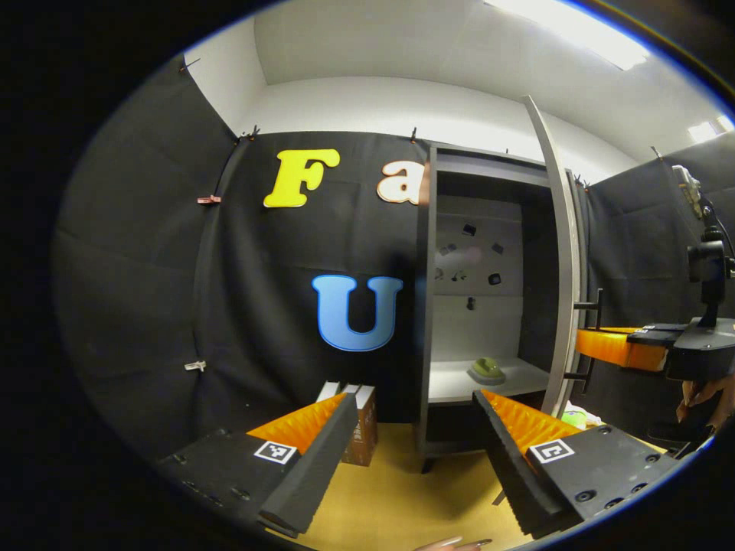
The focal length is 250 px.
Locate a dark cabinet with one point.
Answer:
[426, 306]

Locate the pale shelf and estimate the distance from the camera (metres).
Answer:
(461, 383), 0.524 metres

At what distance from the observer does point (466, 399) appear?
435 millimetres

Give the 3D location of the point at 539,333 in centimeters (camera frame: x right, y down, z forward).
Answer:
(51.6, 20.4, 59.4)

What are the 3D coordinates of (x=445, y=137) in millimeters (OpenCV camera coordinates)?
(368, -829, 1047)

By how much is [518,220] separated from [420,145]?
0.652 m

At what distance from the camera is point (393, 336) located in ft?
3.015

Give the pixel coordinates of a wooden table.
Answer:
[415,497]

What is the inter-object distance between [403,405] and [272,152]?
54.55 inches

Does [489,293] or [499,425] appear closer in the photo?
[499,425]

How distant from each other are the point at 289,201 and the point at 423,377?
0.875m

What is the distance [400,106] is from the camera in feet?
3.502

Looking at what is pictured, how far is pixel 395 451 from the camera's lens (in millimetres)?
594

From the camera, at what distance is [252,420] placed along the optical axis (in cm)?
81.7

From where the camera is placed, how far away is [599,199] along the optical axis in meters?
0.825

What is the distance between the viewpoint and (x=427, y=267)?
466mm

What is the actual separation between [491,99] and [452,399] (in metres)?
1.848

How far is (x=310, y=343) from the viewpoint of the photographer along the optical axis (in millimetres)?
897

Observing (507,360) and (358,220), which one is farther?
(358,220)

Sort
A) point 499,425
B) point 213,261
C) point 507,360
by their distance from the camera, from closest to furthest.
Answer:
point 499,425 → point 507,360 → point 213,261
